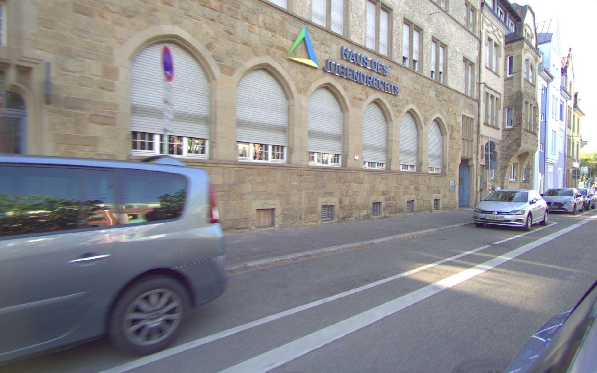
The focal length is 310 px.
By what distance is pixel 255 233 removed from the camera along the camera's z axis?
853 cm

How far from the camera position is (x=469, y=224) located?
39.5 ft

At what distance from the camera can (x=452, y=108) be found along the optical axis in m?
16.9

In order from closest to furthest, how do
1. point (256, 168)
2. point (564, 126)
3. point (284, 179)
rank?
point (256, 168) < point (284, 179) < point (564, 126)

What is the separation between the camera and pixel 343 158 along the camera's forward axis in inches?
455

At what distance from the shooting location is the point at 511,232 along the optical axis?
32.5 ft

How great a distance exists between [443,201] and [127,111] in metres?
15.3

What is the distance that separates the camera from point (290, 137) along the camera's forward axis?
9799 millimetres

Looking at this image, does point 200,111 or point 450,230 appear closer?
point 200,111

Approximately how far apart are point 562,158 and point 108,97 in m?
43.1

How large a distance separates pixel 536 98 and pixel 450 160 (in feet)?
42.7

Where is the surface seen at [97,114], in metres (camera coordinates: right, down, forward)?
(-4.05, -1.35, 6.35)

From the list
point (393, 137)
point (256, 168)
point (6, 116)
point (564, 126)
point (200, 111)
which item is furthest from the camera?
point (564, 126)

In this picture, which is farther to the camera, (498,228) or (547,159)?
(547,159)

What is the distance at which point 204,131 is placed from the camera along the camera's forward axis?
8.10 m

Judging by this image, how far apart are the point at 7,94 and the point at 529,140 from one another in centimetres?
2783

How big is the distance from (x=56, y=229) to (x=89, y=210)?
0.25m

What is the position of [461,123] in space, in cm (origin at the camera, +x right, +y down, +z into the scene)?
(954, -327, 1765)

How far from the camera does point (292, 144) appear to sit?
9810 millimetres

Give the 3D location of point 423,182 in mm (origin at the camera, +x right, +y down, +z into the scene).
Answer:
(6249, -8, 14975)

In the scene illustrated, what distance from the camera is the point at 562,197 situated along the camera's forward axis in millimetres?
17551

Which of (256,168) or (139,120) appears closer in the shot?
(139,120)

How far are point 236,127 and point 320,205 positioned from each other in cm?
380
